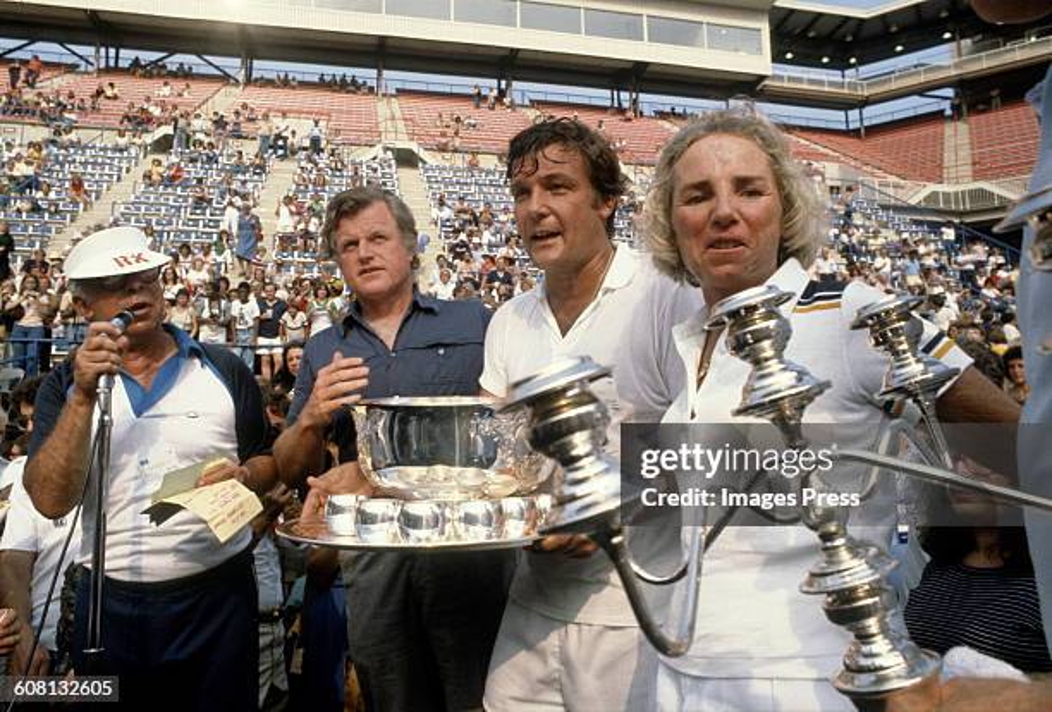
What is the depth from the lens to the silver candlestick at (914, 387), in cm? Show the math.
Edge pixels: (863, 306), (952, 467)
Physical size parallel to the image plane ≈ 20.6 cm
Apparent size = √((952 - 863)² + (467 - 306)²) = 184 px
Focal length ≈ 750 px
Depth = focal length · physical size / apparent size = 750 · 20.6 / 184 = 84.0 cm
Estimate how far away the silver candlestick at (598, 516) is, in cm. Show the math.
Edge pixels: (529, 376), (686, 652)
Physical size parallel to the image plane ≈ 26.3 cm
Apparent size = √((686 - 529)² + (652 - 376)²) = 318 px
Depth = focal length · physical size / apparent size = 750 · 26.3 / 318 = 62.0 cm
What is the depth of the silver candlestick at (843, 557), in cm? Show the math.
Edge pixels: (766, 284), (912, 685)
Physical size parallel to the image plane ≈ 37.7 cm
Apparent size = √((912 - 766)² + (685 - 284)²) = 427 px
Depth = focal length · physical size / apparent size = 750 · 37.7 / 427 = 66.2 cm
